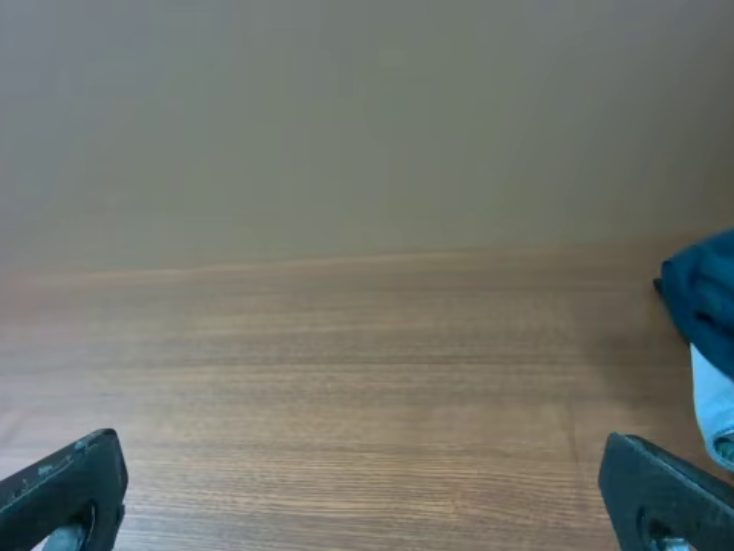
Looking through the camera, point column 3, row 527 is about 2.5 in away.
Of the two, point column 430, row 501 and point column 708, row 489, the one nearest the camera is point column 708, row 489.
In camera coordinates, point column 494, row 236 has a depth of 24.1 in.
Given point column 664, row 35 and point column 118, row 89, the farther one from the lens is point column 118, row 89.
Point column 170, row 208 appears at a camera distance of 25.9 in.
